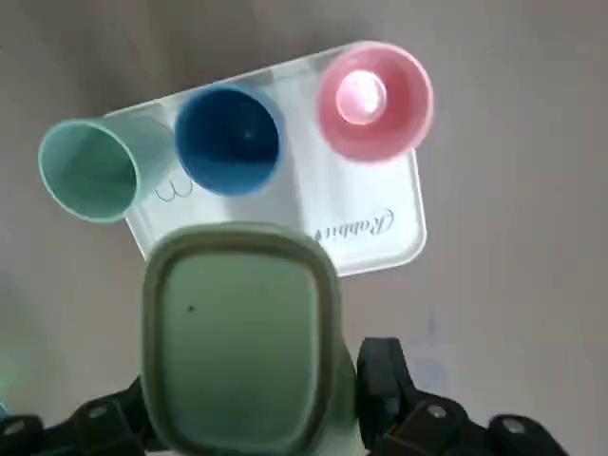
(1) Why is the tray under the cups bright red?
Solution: It isn't red; the tray is white.
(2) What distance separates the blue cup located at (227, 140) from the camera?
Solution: around 34.3 centimeters
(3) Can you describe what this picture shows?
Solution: A black gripper holds a green container with a rounded square top near a white tray with pink, blue and light green cups on a plain grayish surface.
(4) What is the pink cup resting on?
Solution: The white tray
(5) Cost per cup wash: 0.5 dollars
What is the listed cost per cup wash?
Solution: 0.5 dollars
